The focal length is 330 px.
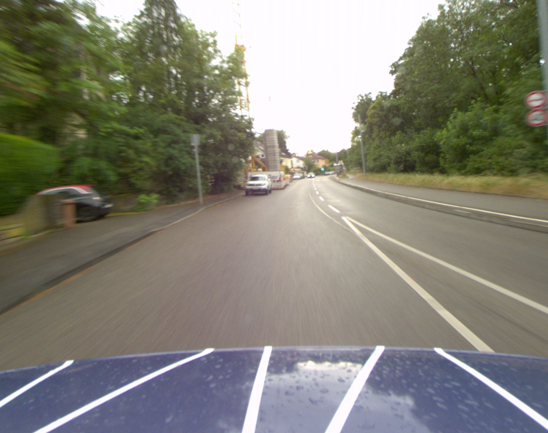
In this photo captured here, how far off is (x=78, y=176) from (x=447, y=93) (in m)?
27.9

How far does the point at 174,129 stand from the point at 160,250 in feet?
36.1

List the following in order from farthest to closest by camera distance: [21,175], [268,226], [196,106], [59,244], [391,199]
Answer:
[196,106], [391,199], [268,226], [59,244], [21,175]

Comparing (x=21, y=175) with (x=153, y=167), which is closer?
(x=21, y=175)

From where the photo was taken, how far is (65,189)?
12.3 m

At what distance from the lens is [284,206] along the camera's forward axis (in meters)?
16.7

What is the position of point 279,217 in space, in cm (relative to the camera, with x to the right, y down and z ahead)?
(17, -2, 1323)

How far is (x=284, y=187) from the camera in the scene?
36.8m

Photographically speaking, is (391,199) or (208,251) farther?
(391,199)

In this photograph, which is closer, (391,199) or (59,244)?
(59,244)

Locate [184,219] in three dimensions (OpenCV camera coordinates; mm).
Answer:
(-3594, 81, 13134)

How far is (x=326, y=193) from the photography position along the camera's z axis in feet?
81.7

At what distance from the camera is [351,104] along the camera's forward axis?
56.8 m

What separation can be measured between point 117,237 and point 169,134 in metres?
11.3

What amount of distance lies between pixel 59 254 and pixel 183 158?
11.1 meters

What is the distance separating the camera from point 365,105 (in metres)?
53.8

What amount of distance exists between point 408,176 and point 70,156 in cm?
2279

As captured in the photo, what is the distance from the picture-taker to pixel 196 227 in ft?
36.5

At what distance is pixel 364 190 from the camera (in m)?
24.4

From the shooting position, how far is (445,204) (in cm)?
1317

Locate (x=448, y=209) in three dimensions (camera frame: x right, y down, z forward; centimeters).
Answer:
(618, -31, 1196)

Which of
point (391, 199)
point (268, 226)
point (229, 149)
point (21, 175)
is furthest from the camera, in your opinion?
point (229, 149)

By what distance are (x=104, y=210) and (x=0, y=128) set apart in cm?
891
